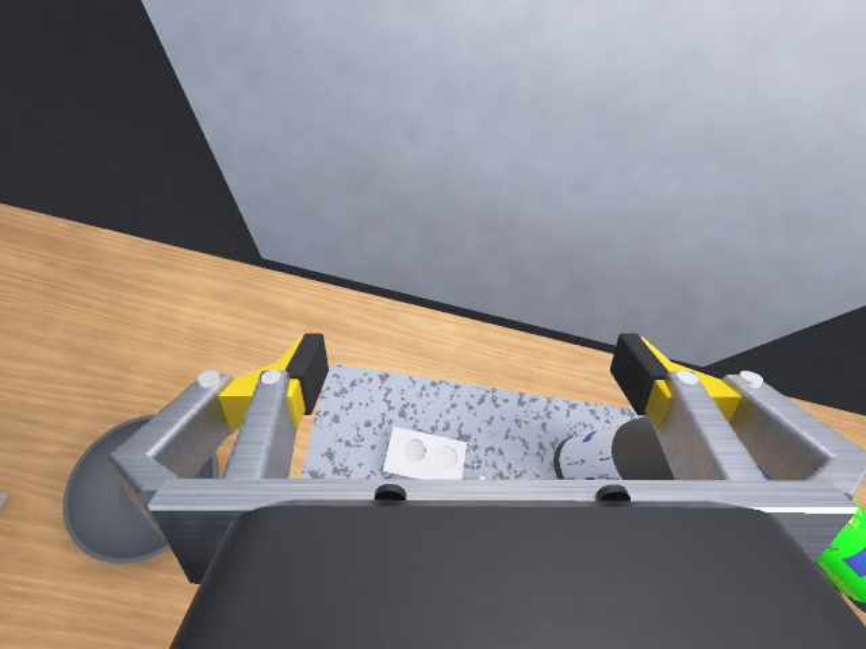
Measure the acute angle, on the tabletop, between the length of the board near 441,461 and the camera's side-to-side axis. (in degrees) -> 11°
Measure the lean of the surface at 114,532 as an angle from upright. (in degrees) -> 48°
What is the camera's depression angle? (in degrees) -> 66°
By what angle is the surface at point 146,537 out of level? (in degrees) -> 40°
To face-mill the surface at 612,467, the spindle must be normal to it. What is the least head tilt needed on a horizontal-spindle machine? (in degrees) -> 0°
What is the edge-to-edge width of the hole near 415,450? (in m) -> 0.02 m
